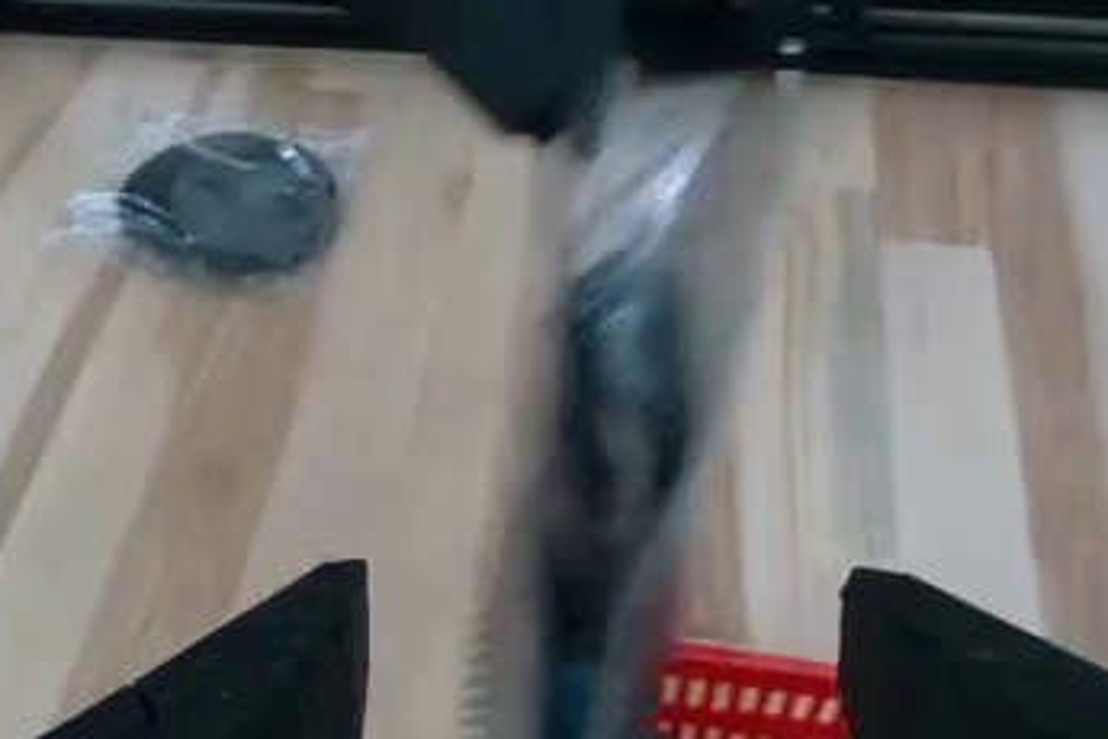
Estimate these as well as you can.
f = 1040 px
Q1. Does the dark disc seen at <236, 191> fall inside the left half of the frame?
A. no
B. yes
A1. B

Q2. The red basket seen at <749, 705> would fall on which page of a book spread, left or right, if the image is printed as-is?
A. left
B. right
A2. B

